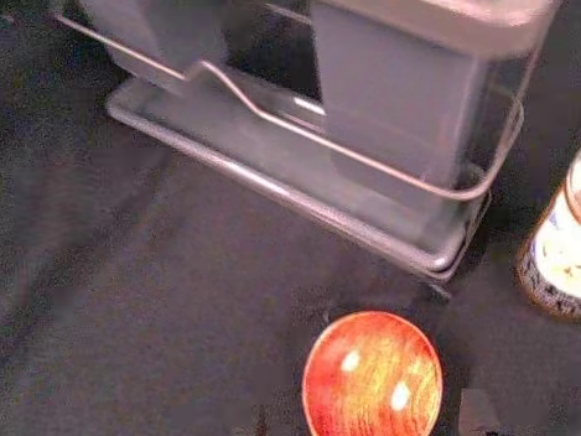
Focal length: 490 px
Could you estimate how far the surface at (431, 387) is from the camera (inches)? roughly 8.0 in
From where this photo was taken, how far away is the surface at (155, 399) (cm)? roughly 24.1 cm
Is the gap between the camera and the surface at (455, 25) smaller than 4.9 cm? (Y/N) N
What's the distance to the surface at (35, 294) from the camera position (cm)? roughly 27.9 cm
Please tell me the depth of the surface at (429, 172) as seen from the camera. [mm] roughly 199 mm
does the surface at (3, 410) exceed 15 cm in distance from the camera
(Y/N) Y
